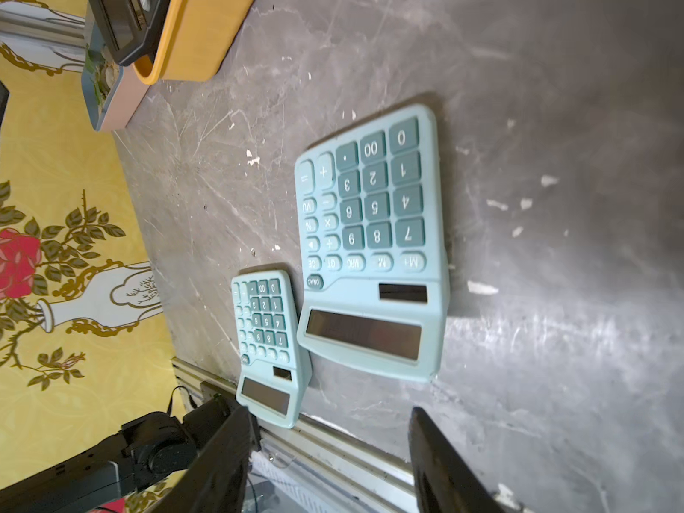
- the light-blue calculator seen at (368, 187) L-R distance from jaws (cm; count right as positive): 2.8
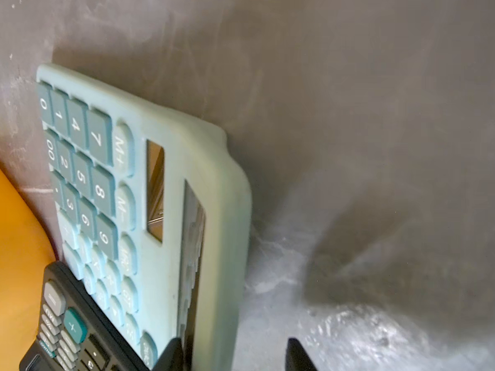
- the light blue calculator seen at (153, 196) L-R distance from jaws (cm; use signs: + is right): -2.8
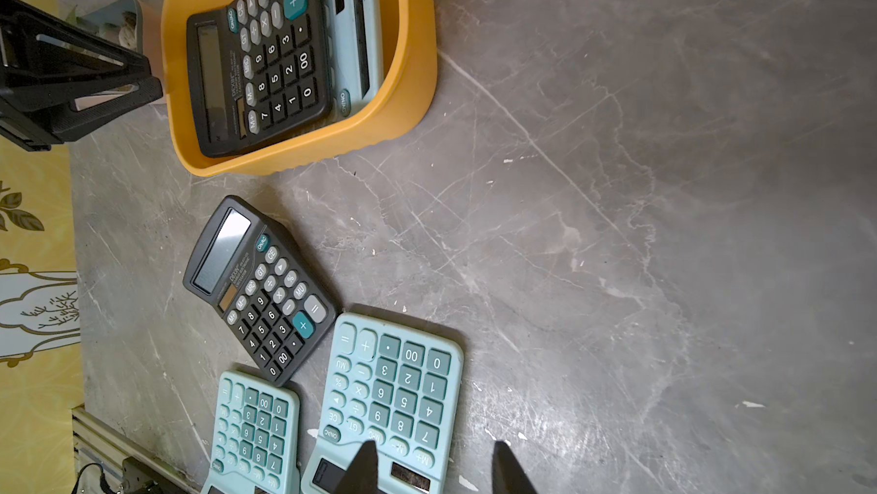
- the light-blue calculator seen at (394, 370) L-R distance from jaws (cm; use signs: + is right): -2.7
